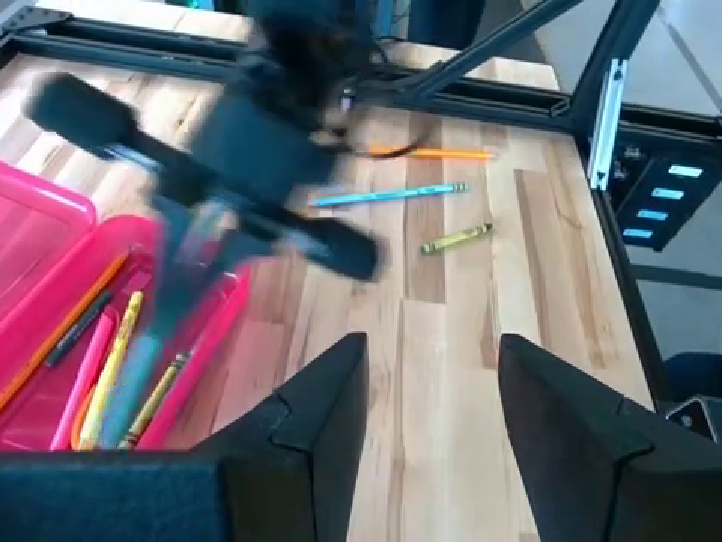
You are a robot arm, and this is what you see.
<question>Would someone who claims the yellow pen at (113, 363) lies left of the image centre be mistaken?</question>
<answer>no</answer>
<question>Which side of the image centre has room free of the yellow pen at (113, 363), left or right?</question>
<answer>right</answer>
